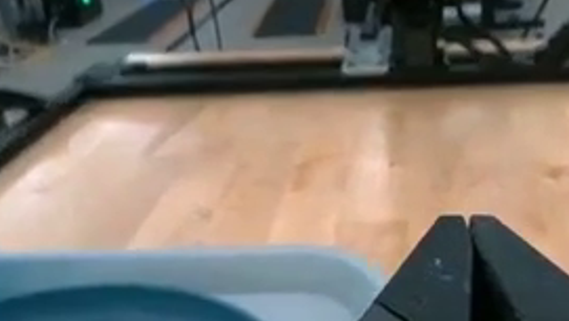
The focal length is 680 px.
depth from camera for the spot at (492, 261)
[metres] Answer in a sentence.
Seen from the camera, the spot at (492, 261) lies at a depth of 0.085 metres.

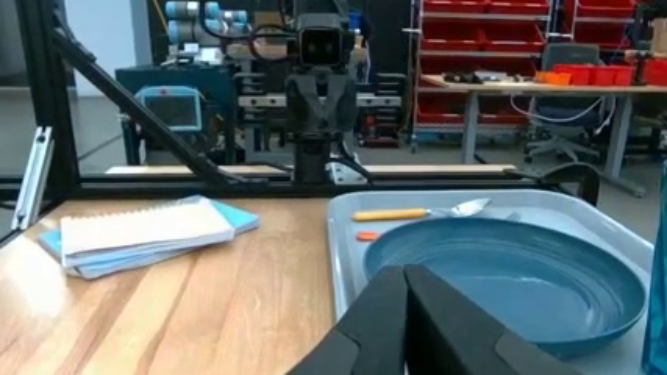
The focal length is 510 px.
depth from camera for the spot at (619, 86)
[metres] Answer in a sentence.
Seen from the camera, the spot at (619, 86) lies at a depth of 3.101 metres.

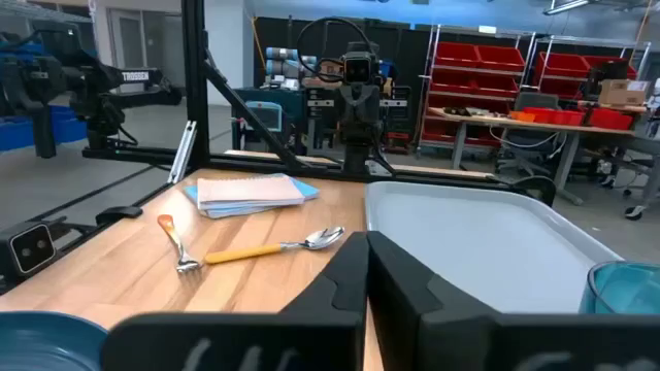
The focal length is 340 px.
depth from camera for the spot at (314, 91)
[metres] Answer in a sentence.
Seen from the camera, the spot at (314, 91) lies at a depth of 0.599 metres.

